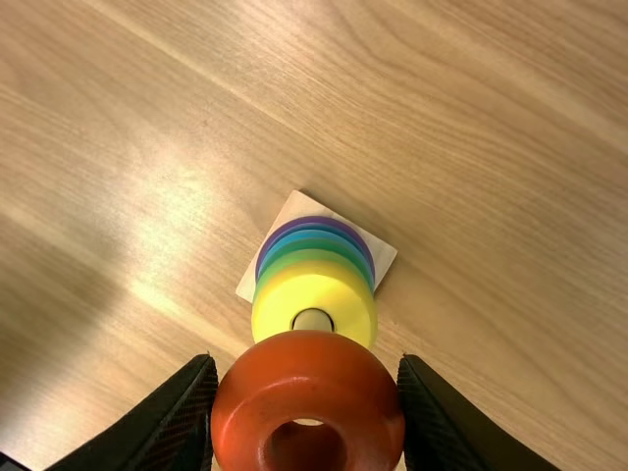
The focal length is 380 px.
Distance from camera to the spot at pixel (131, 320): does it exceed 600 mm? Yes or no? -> No.
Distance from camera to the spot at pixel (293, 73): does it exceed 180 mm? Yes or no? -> Yes.
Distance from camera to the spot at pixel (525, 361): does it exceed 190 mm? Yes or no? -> Yes.
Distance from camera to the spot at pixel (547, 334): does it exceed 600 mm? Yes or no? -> No.
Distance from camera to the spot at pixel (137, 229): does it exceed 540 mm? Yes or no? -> No.
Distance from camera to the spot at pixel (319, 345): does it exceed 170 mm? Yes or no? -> No.
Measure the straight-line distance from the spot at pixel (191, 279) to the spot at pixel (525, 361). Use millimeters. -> 258 mm.
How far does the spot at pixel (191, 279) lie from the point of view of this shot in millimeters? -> 285 mm.
